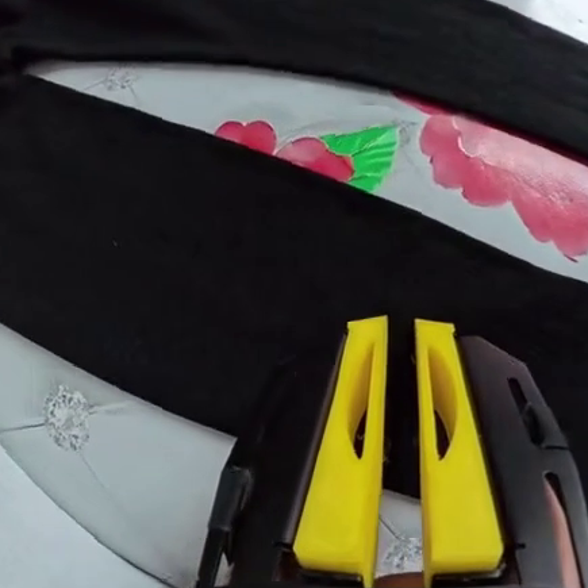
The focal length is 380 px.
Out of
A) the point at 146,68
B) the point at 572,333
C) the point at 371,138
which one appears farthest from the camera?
the point at 146,68

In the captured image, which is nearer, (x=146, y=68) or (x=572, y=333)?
(x=572, y=333)

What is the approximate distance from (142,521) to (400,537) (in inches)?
5.32

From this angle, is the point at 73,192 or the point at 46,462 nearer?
the point at 46,462

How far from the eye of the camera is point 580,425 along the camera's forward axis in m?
0.152

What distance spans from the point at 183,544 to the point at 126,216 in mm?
184

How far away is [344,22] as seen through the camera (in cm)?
24.2

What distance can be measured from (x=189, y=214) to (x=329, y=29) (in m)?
0.168

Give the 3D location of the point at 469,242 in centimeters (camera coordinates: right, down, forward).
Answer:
(9.3, -2.9, 18.8)

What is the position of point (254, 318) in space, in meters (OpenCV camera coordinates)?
(-0.020, 0.012, 0.193)

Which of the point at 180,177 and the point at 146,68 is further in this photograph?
the point at 146,68

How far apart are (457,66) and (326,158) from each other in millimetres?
119

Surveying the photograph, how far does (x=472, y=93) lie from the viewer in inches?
8.42

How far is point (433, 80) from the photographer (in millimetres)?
220

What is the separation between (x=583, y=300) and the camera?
0.562ft

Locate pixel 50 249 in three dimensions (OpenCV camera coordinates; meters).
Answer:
(-0.158, -0.031, 0.224)

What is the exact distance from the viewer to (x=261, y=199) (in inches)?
8.33

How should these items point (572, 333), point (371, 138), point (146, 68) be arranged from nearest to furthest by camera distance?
point (572, 333) < point (371, 138) < point (146, 68)

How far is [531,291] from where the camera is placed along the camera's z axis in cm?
17.7

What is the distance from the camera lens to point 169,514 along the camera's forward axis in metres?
0.173

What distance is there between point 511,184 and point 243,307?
0.557ft

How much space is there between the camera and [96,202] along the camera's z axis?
9.01 inches
